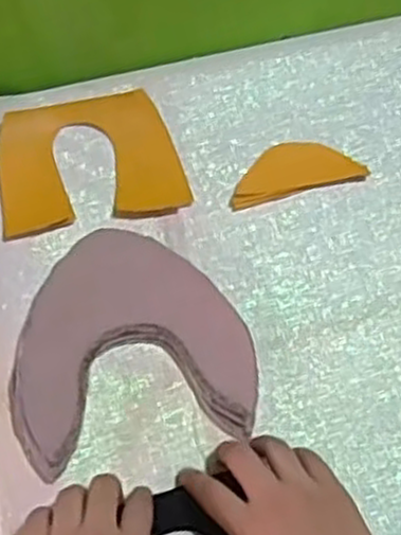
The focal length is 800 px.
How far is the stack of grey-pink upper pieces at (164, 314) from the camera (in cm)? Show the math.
Opposite edges: (64, 256), (62, 474)
True span ~ 15.8 cm
Span in pixels = sqrt((64 - 62)**2 + (474 - 256)**2) = 218 px
Distance from the camera = focal length * true span / span in pixels = 800 * 15.8 / 218 = 58.0 cm
